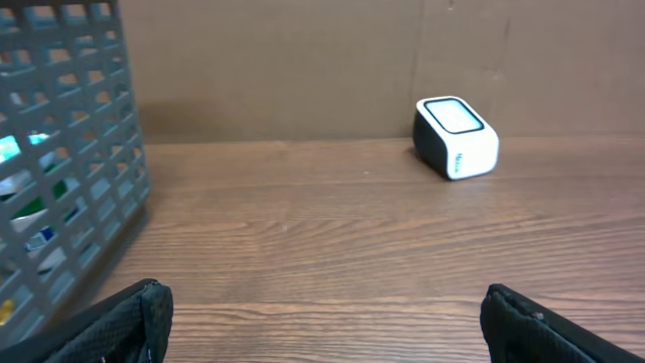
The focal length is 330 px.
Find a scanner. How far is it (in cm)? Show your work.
Location: (456, 136)
Edge pixels: (412, 138), (498, 138)
Span in the image = 498 - 412 = 86 px
Physical span ≈ 12.5 cm
Depth = focal length · physical span / span in the image = 330 · 12.5 / 86 = 48.0 cm
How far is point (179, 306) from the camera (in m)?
0.299
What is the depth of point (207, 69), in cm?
57.7
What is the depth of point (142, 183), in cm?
37.7
